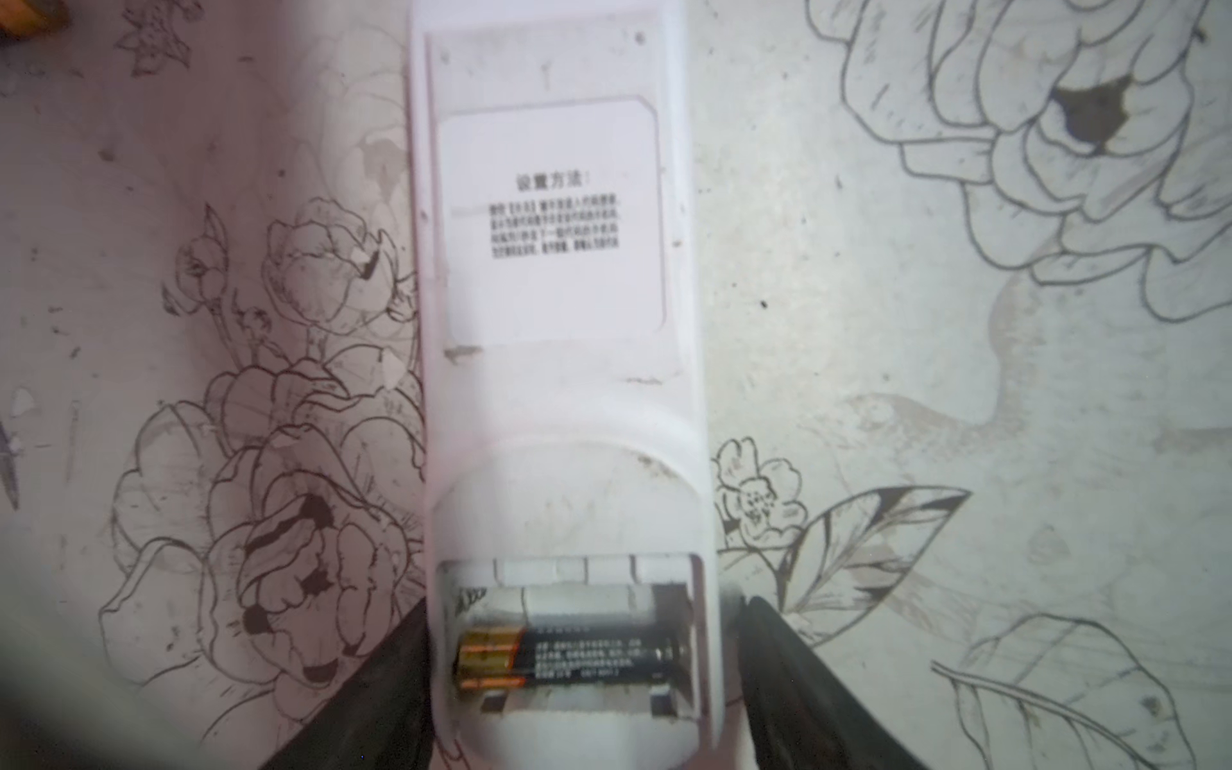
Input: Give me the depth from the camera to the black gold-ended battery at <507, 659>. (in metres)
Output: Around 0.079 metres.
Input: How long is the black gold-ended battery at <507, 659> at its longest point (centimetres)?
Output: Roughly 4.1 centimetres.
